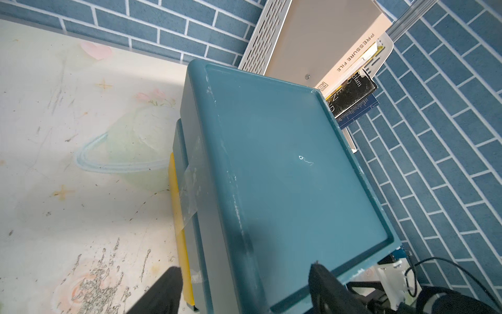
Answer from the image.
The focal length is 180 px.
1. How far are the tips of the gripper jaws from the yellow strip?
204 mm
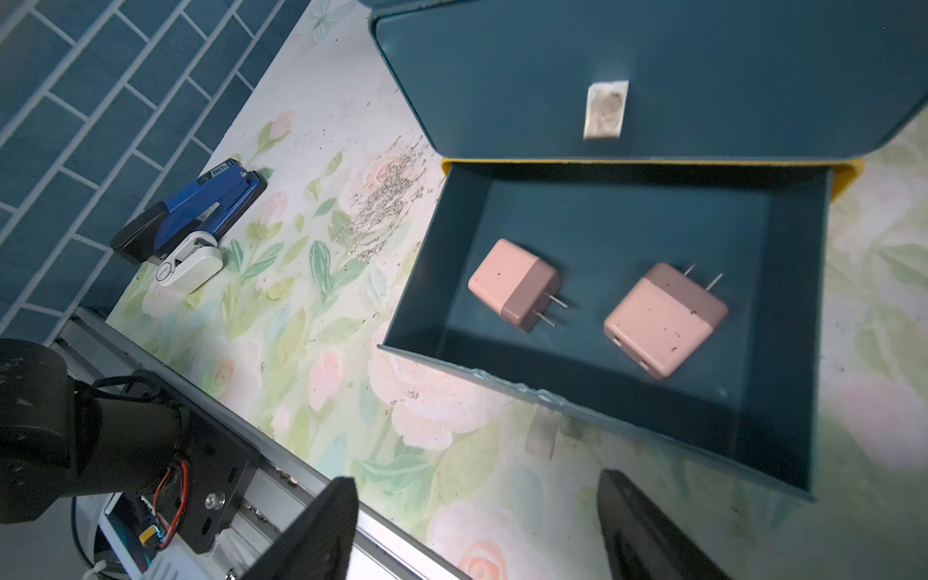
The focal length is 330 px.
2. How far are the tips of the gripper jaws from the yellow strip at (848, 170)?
182 mm
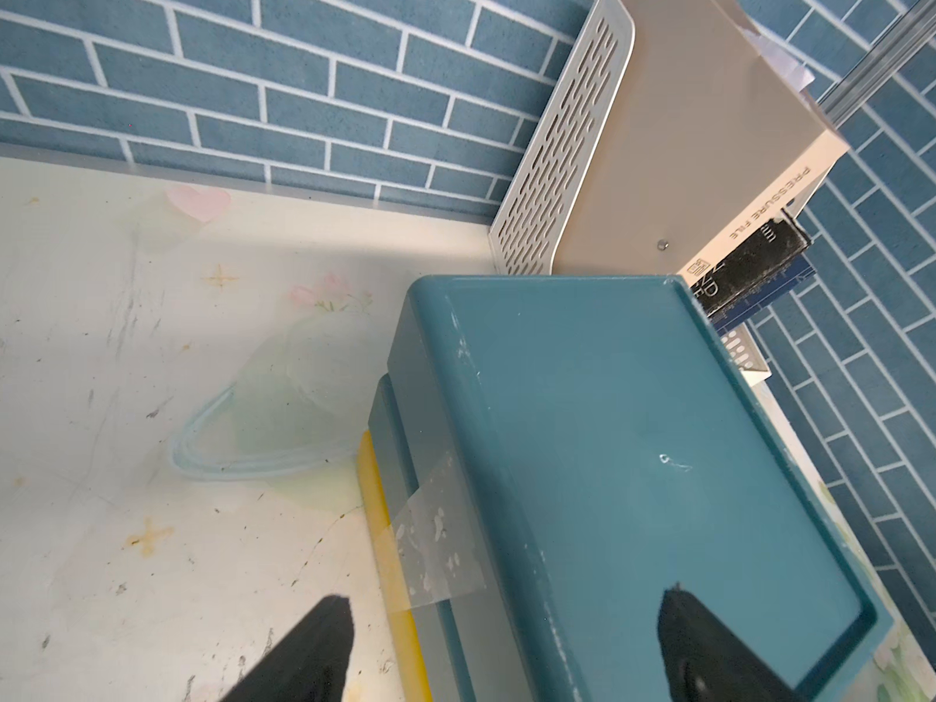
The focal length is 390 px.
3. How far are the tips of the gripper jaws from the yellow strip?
216 mm
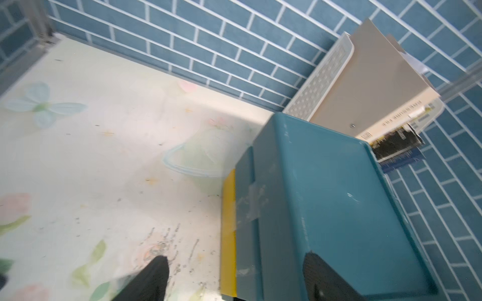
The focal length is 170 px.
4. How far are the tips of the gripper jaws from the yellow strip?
228 mm
